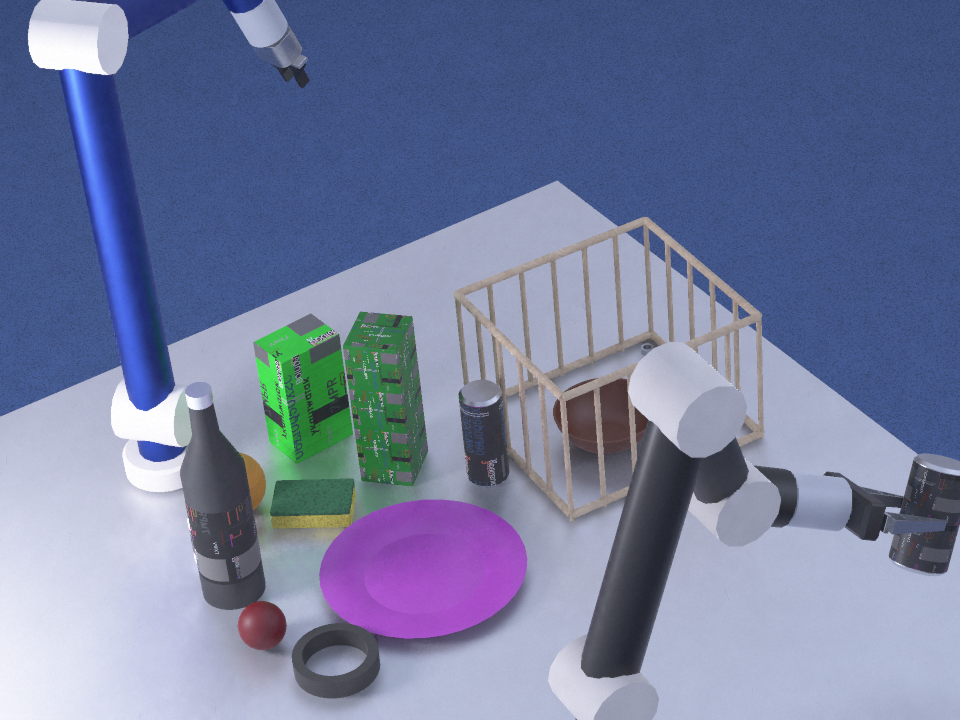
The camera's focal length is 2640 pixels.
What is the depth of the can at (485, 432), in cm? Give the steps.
Physical size ≈ 5.1 cm
Edge pixels: (463, 435), (505, 431)
Apparent size = √((505 - 463)² + (435 - 431)²) = 42 px
Distance from the camera = focal length · physical size / apparent size = 2640 · 5.1 / 42 = 320.6 cm
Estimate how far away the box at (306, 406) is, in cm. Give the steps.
Physical size ≈ 17.5 cm
Edge pixels: (293, 322), (314, 454)
Apparent size = √((314 - 293)² + (454 - 322)²) = 134 px
Distance from the camera = focal length · physical size / apparent size = 2640 · 17.5 / 134 = 344.8 cm
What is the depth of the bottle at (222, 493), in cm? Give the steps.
Physical size ≈ 7.6 cm
Edge pixels: (185, 501), (249, 489)
Apparent size = √((249 - 185)² + (501 - 489)²) = 65 px
Distance from the camera = focal length · physical size / apparent size = 2640 · 7.6 / 65 = 308.7 cm
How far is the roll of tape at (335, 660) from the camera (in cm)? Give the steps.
Physical size ≈ 10.0 cm
Edge pixels: (292, 660), (379, 660)
Apparent size = 379 - 292 = 87 px
Distance from the camera = focal length · physical size / apparent size = 2640 · 10.0 / 87 = 303.4 cm
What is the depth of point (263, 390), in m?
3.329
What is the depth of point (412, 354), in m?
3.233
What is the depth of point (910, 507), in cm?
287.7
